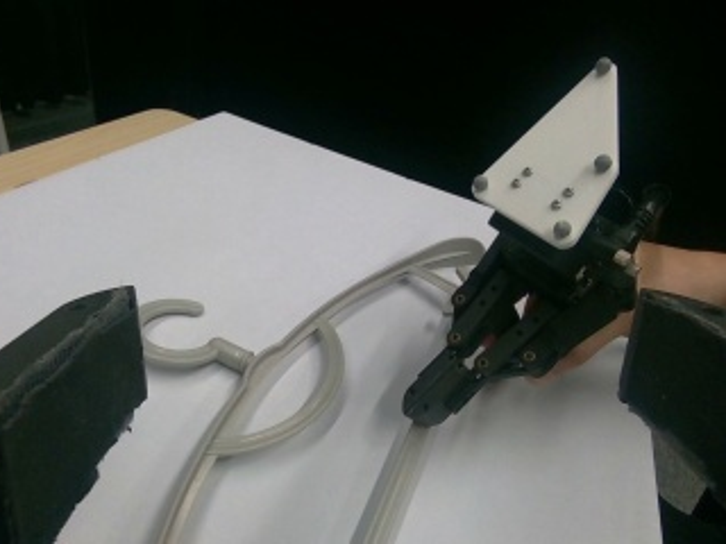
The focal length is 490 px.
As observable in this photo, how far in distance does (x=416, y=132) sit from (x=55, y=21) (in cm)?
194.0

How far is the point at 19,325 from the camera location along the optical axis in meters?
0.285

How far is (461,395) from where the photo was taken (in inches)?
10.17

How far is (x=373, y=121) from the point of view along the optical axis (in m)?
1.011

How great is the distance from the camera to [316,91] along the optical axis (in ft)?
3.473

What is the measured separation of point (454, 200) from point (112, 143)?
38.3 centimetres

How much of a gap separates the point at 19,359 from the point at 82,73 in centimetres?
268.4

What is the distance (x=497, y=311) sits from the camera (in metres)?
0.270

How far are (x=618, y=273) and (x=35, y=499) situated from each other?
0.776ft

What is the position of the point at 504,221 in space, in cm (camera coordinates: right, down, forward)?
(6.6, -2.4, 23.4)

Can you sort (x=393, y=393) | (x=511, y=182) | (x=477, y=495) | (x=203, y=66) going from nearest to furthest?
(x=511, y=182)
(x=477, y=495)
(x=393, y=393)
(x=203, y=66)

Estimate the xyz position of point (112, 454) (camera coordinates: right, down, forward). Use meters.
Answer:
(-0.124, 0.090, 0.235)

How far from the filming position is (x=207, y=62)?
120.3 cm

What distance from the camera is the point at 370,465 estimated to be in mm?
264

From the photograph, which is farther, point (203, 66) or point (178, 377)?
point (203, 66)

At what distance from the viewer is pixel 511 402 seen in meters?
0.319

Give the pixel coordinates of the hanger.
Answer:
(305, 341)

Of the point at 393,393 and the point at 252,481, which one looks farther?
the point at 393,393
